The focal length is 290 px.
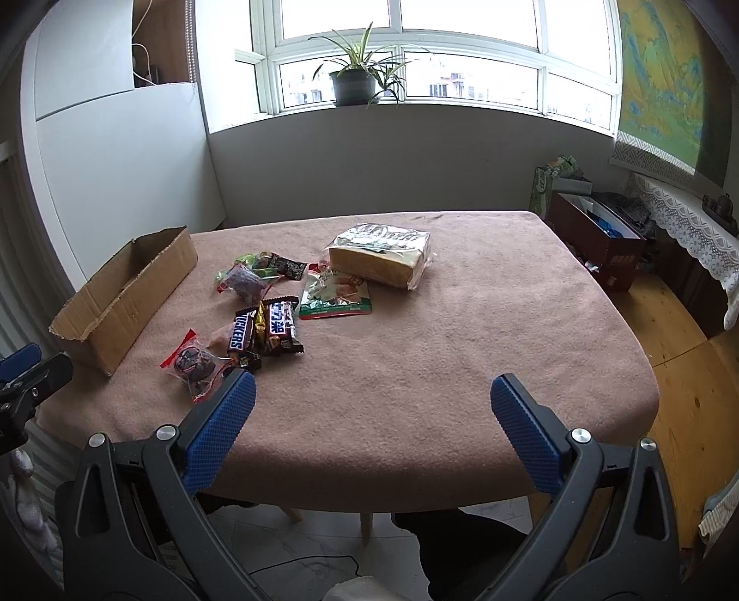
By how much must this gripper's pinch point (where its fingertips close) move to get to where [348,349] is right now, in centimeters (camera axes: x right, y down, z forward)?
(-2.1, 1.5, 12.2)

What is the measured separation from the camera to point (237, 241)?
17.54 inches

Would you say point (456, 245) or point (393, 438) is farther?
point (456, 245)

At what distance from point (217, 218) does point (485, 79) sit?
1.548 metres

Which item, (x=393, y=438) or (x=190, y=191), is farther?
(x=190, y=191)

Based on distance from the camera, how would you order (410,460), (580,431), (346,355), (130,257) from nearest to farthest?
1. (580,431)
2. (410,460)
3. (346,355)
4. (130,257)

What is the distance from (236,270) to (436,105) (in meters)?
0.749

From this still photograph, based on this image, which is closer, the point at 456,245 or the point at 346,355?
the point at 346,355

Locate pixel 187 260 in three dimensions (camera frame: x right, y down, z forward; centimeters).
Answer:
(-28.5, -4.8, 37.4)

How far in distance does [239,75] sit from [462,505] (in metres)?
1.573

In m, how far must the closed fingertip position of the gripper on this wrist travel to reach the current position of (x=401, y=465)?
0.092

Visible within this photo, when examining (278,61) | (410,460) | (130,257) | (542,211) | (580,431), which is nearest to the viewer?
(580,431)

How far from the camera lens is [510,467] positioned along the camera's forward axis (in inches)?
6.17

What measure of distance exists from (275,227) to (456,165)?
629 millimetres

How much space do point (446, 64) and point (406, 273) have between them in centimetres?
153.7

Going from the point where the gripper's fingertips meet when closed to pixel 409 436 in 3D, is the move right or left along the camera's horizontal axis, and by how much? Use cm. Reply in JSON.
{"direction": "right", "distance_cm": 2.6}

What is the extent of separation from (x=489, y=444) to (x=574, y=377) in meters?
0.107

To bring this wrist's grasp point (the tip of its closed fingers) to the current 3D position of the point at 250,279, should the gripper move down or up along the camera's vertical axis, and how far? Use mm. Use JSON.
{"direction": "up", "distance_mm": 50}

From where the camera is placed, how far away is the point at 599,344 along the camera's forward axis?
21.8 centimetres

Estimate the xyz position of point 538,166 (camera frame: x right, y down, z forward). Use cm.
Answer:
(58.3, -43.6, 79.4)

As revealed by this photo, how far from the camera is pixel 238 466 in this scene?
0.168 meters

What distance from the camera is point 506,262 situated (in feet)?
1.135

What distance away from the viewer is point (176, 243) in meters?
0.339

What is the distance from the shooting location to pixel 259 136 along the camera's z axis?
2.459 ft

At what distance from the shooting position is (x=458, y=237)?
15.76 inches

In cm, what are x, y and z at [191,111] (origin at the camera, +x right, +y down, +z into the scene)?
(-55.4, -55.6, 61.3)

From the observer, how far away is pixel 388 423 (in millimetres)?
193
